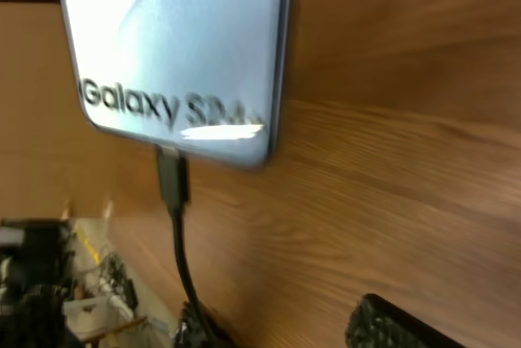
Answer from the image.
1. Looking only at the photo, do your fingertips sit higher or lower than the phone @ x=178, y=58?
lower
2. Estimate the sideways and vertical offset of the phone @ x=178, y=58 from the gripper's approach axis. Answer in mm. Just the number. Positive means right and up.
[-11, 64]
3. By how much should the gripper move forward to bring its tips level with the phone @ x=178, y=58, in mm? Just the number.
32
